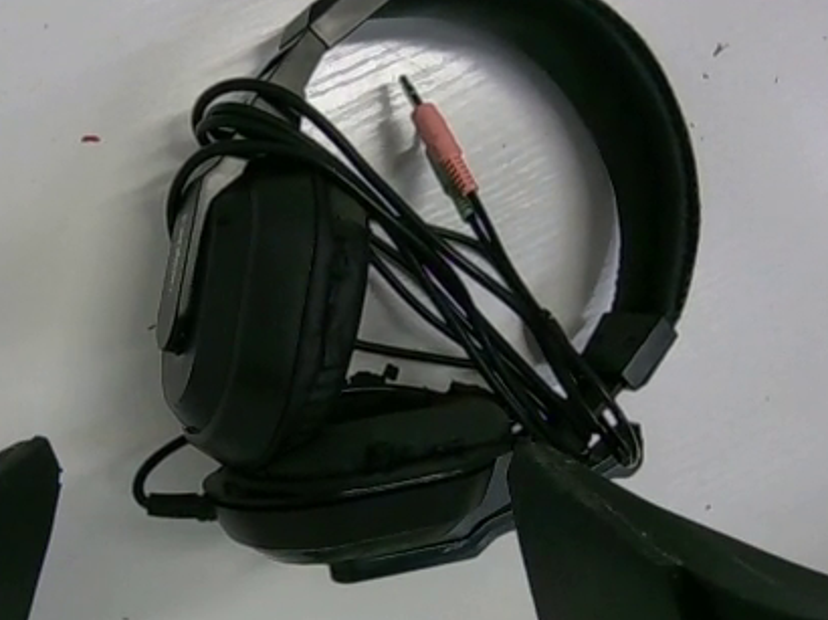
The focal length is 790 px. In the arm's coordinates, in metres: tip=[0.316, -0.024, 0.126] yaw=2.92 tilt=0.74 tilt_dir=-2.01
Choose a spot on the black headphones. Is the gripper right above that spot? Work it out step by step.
Black headphones: pixel (410, 261)
Spot straight below the gripper: (249, 406)
Error right in the picture ≈ 0.047 m
Error up in the picture ≈ 0.035 m
Picture right, in the arm's axes = (cos(yaw), sin(yaw)) = (cos(2.92), sin(2.92)) = (-0.976, 0.220)
Picture up, in the arm's axes = (-sin(yaw), cos(yaw)) = (-0.220, -0.976)
Move = error right * picture right + error up * picture up = 0.047 * (-0.976, 0.220) + 0.035 * (-0.220, -0.976) = (-0.054, -0.024) m
Target = tip + move = (0.316, -0.024) + (-0.054, -0.024) = (0.262, -0.048) m
Length of the move = sqrt((-0.054)^2 + (-0.024)^2) = 0.059 m
Lined up (within 0.02 m)? 0.059 >= 0.02, so no
